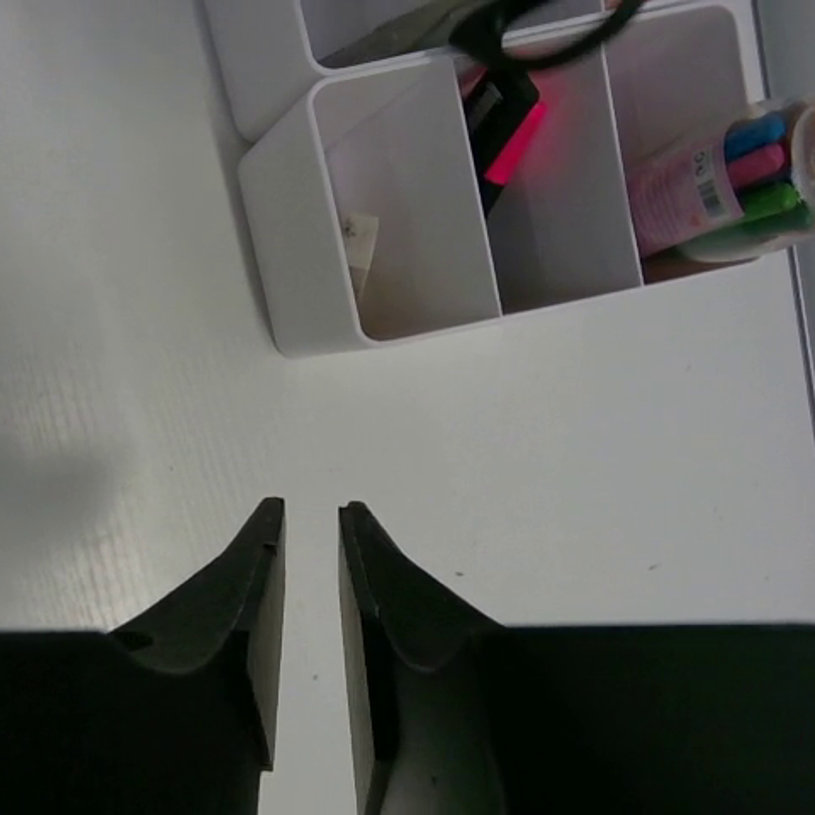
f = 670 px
Centering the tool tip on the white organiser near (372, 143) calls for a sideways translation of 2.5 cm to the right.
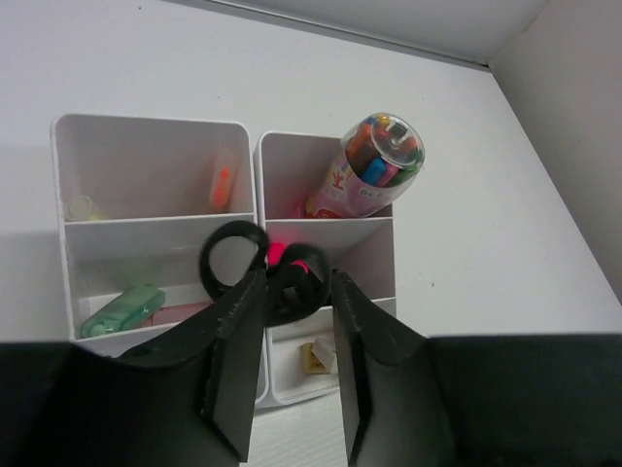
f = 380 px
Centering the tool tip on the black scissors calls for a sideways translation of 0.3 cm to the left.
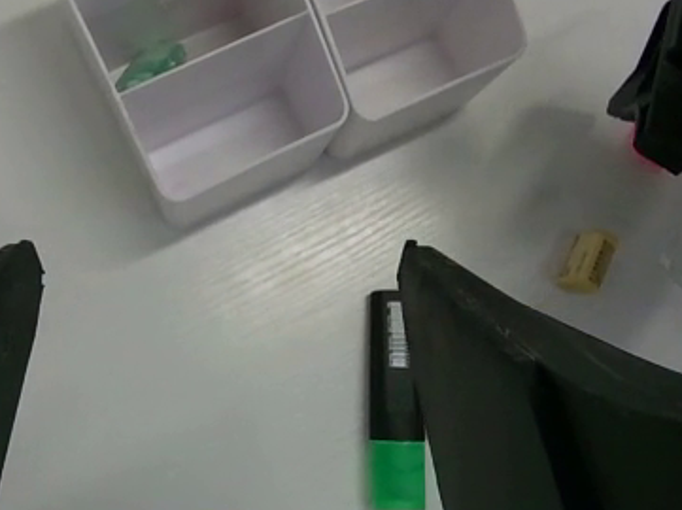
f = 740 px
Centering the tool tip on the green highlighter near (397, 422) calls for a sideways translation of 7.8 cm to the right.
